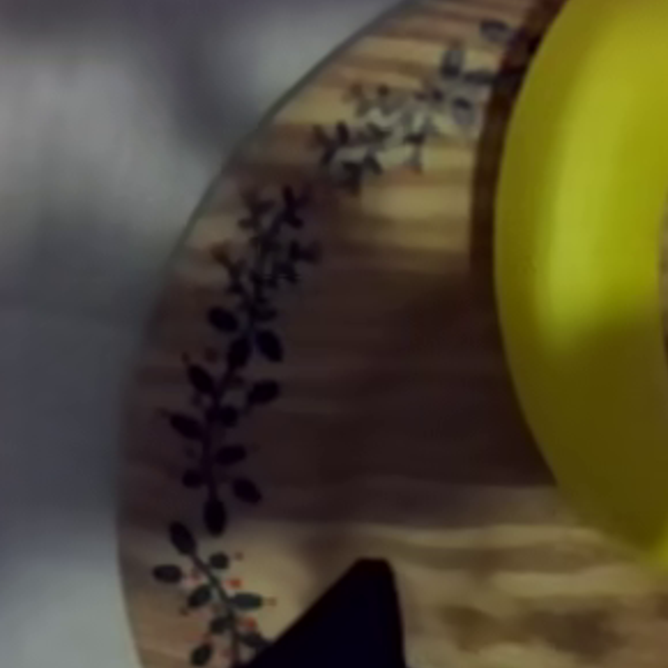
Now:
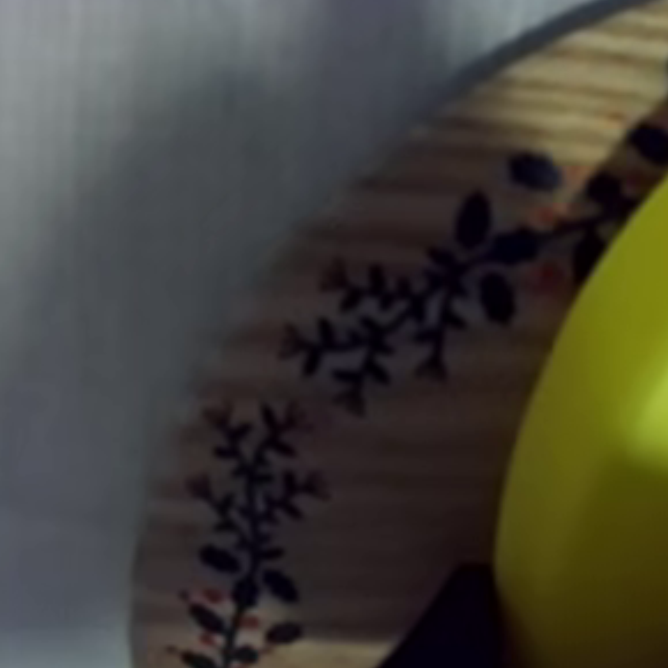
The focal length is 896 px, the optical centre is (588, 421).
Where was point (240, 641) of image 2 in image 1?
[223, 404]
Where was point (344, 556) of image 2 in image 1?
[323, 320]
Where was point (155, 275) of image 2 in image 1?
[199, 106]
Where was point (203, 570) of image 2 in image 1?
[205, 333]
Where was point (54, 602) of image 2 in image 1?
[44, 399]
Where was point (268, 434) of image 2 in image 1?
[282, 211]
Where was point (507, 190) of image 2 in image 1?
[476, 43]
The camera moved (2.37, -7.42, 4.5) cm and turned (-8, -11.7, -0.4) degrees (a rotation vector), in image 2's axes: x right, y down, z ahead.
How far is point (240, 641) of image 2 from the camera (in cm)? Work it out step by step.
Same point in image 1: (223, 404)
Lens distortion: too large to triangulate
Estimated depth ≈ 15.8 cm
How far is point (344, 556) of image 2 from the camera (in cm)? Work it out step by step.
Same point in image 1: (323, 320)
Lens distortion: too large to triangulate
Estimated depth ≈ 15.2 cm
